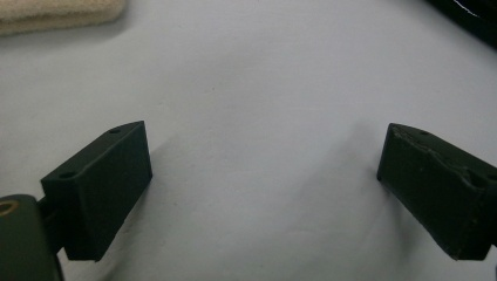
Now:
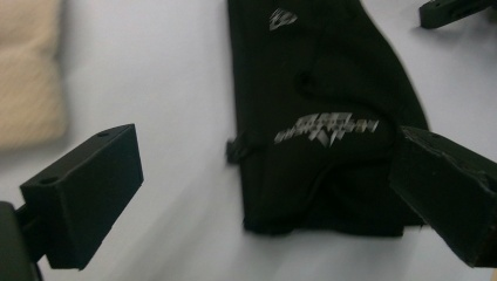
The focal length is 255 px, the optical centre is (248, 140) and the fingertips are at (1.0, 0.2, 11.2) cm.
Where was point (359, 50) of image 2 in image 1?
out of view
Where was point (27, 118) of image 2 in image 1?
out of view
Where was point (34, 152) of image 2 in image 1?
[87, 31]
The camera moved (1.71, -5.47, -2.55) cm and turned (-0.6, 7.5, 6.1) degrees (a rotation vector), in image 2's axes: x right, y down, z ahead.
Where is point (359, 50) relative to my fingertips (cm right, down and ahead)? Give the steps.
Same point in image 1: out of view, so can't triangulate
Estimated depth ~ 14.6 cm
Right of the camera = (x - centre x) * depth / focal length = (359 - 248) * 14.6 / 255 = 6.4 cm
Down from the camera = (y - centre y) * depth / focal length = (50 - 140) * 14.6 / 255 = -5.2 cm
From the fingertips = (right, down, depth) - fingertips = (6.4, -5.2, 14.6) - (1.0, 0.2, 11.2) = (5.4, -5.4, 3.4) cm
If I closed now, would that point be between the fingertips? no
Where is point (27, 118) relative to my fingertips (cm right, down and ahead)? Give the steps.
Same point in image 1: out of view, so can't triangulate
Estimated depth ~ 12.8 cm
Right of the camera = (x - centre x) * depth / focal length = (27 - 248) * 12.8 / 255 = -11.1 cm
Down from the camera = (y - centre y) * depth / focal length = (118 - 140) * 12.8 / 255 = -1.1 cm
From the fingertips = (right, down, depth) - fingertips = (-11.1, -1.1, 12.8) - (1.0, 0.2, 11.2) = (-12.1, -1.3, 1.6) cm
If I closed now, would that point be between the fingertips? no
